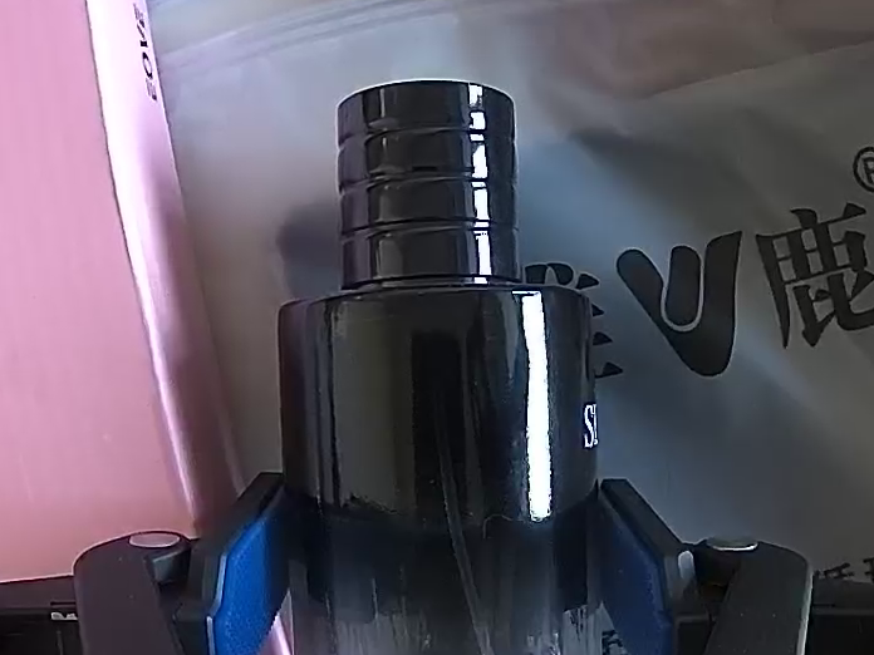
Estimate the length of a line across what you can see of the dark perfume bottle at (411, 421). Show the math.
Real size ≈ 4.4 cm
Opposite edges: (281, 425), (594, 416)
Apparent size = √((594 − 281)² + (425 − 416)²) = 313 px
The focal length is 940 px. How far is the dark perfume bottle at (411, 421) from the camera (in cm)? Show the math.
Depth = focal length × real size ÷ apparent size = 940 × 4.4 ÷ 313 = 13.2 cm
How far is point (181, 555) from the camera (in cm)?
10.3
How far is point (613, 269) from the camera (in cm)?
17.2
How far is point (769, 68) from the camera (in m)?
0.174
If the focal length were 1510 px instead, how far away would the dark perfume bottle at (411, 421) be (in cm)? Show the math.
Depth = focal length × real size ÷ apparent size = 1510 × 4.4 ÷ 313 = 21.2 cm
